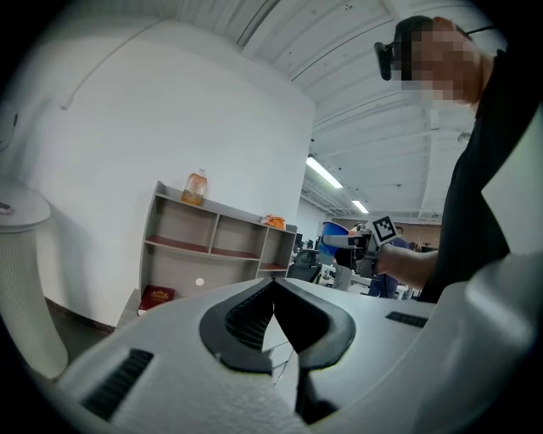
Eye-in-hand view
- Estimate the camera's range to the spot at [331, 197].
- 4098 millimeters
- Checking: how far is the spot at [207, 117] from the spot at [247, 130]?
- 283 millimeters
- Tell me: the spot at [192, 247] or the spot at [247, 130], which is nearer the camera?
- the spot at [192, 247]
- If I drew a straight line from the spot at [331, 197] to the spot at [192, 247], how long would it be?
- 4353 millimeters
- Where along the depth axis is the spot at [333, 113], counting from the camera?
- 1356 millimeters
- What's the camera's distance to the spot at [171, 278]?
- 569 millimeters
